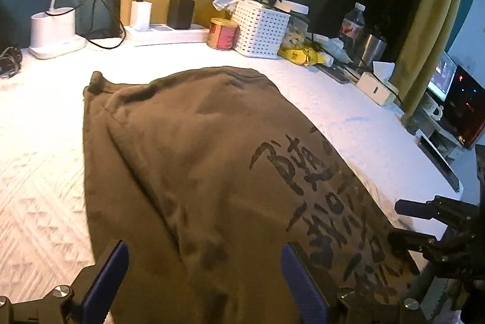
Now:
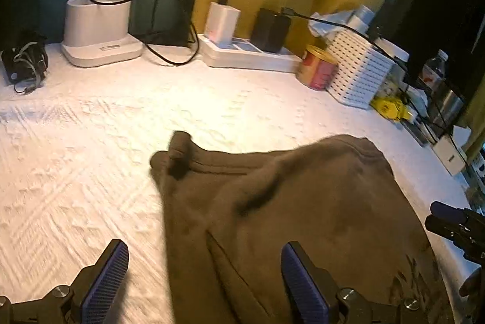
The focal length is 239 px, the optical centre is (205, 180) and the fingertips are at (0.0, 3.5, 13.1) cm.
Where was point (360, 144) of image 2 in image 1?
[241, 70]
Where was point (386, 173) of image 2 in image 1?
[268, 88]
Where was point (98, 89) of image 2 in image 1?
[56, 72]
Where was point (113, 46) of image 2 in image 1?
[65, 43]
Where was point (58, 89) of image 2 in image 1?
[30, 74]
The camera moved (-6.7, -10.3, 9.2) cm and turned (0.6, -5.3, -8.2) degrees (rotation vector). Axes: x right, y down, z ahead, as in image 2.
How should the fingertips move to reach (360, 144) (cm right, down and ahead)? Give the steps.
Same point in image 1: (241, 70)
Lens distortion: too large to triangulate
Depth ≈ 21.3 cm
Right of the camera ≈ 16.4 cm
Down from the camera ≈ -3.9 cm
From the fingertips = (right, down, depth) - fingertips = (16.4, -3.9, 21.3) - (0.0, 3.5, 13.1) = (16.4, -7.4, 8.2) cm
If I closed now, would that point be between the fingertips? no
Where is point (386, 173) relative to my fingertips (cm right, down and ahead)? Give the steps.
Same point in image 1: (268, 88)
Lens distortion: too large to triangulate
Depth ≈ 21.0 cm
Right of the camera ≈ 20.1 cm
Down from the camera ≈ -0.8 cm
From the fingertips = (right, down, depth) - fingertips = (20.1, -0.8, 21.0) - (0.0, 3.5, 13.1) = (20.1, -4.3, 7.9) cm
If I closed now, would that point be between the fingertips? no
